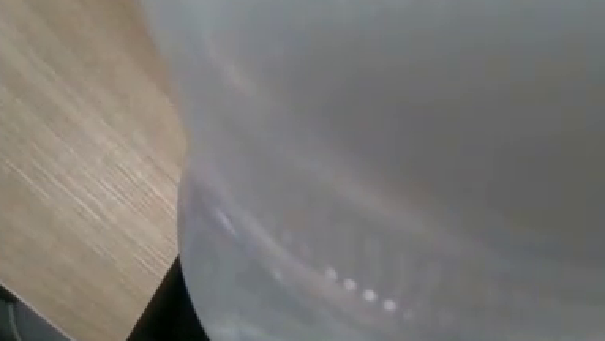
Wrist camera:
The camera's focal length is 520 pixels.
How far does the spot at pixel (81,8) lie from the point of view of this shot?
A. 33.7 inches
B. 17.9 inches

B

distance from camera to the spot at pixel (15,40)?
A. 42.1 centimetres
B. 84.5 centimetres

A

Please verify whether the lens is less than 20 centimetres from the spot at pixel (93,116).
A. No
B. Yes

A

